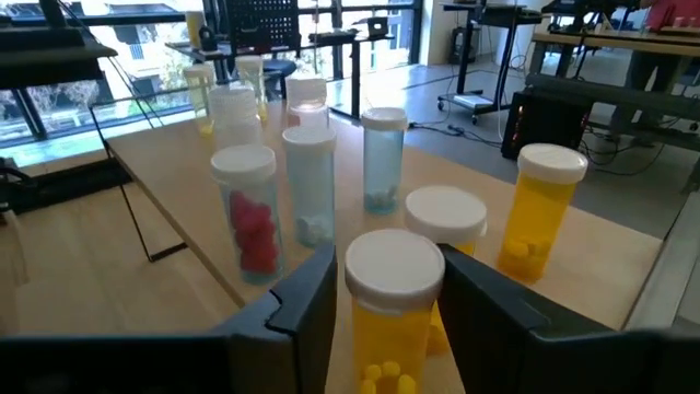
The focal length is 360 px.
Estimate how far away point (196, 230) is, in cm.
20.8
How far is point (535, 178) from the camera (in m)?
0.15
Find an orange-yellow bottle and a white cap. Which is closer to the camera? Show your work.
Orange-yellow bottle: pixel (552, 165), depth ≈ 14.2 cm
White cap: pixel (395, 261), depth ≈ 9.1 cm
Comparison: 9.1 < 14.2
Answer: white cap
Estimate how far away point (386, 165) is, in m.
0.21
